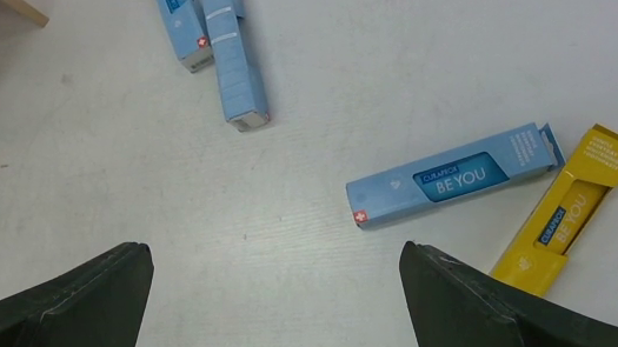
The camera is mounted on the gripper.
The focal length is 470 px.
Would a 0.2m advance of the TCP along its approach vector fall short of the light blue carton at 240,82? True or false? True
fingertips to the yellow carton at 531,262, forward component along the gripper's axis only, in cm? 9.3cm
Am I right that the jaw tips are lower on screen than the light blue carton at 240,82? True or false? True
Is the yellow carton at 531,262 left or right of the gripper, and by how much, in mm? 191mm to the right
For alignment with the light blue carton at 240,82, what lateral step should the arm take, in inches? 1.2in to the left
